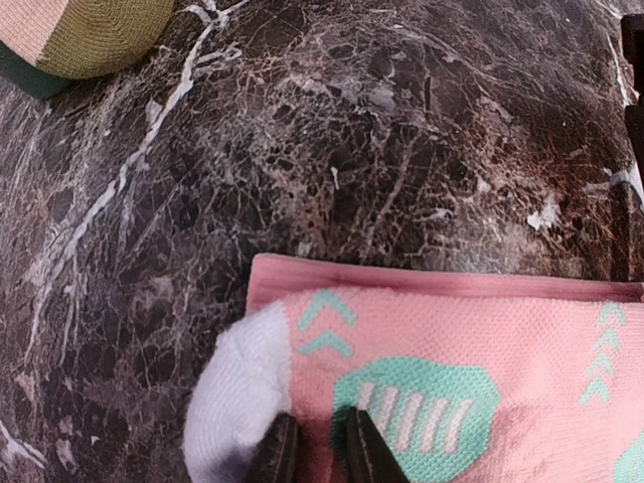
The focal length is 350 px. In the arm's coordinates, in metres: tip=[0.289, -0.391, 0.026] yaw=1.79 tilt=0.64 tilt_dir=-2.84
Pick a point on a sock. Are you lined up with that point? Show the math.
Sock: at (74, 39)
Spot straight below the gripper: (320, 422)
Gap right in the image ≈ -0.093 m
Gap up in the image ≈ 0.131 m
Image right, in the arm's axes = (cos(yaw), sin(yaw)) = (cos(1.79), sin(1.79)) = (-0.217, 0.976)
Image up, in the arm's axes = (-sin(yaw), cos(yaw)) = (-0.976, -0.217)
Move = gap right × image right + gap up × image up = -0.093 × (-0.217, 0.976) + 0.131 × (-0.976, -0.217) = (-0.108, -0.119) m
New position = tip + move = (0.289, -0.391) + (-0.108, -0.119) = (0.181, -0.510) m
Length of the move = √((-0.108)² + (-0.119)²) = 0.161 m
Lined up (within 0.02 m)? 0.161 ≥ 0.02, so no
